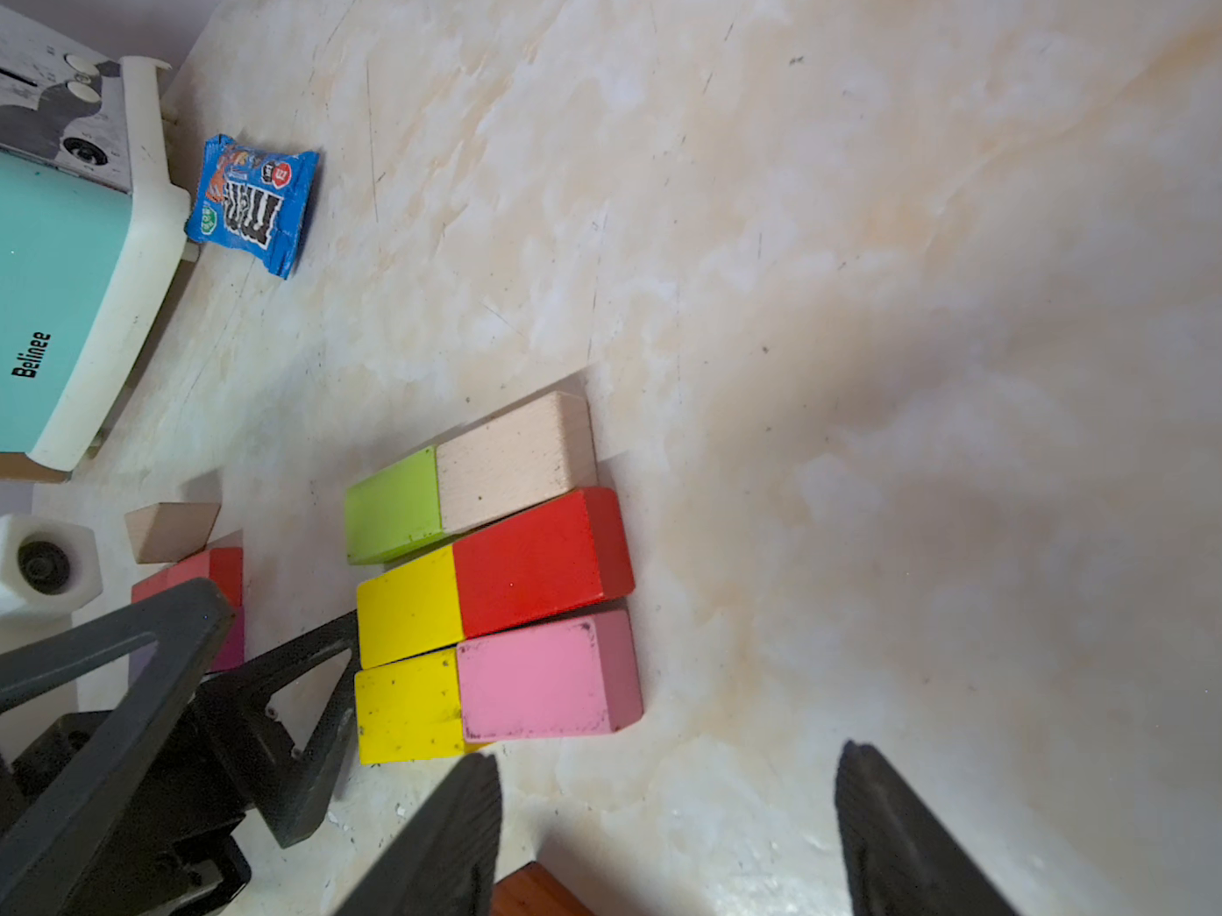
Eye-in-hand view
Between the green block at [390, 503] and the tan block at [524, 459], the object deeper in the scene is the green block.
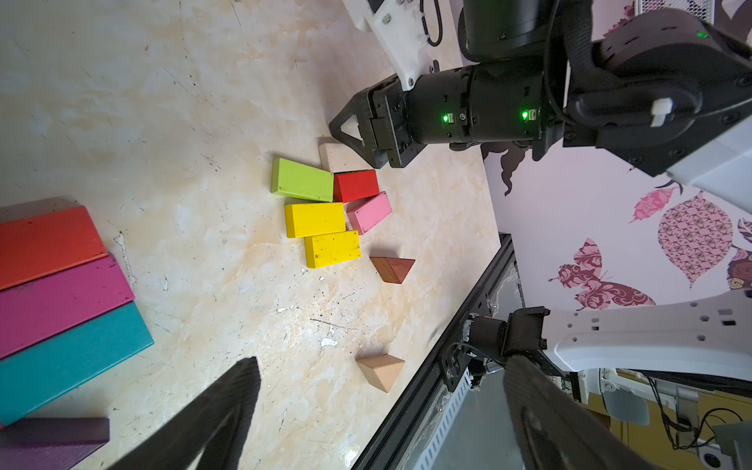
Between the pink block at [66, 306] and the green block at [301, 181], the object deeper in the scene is the green block.
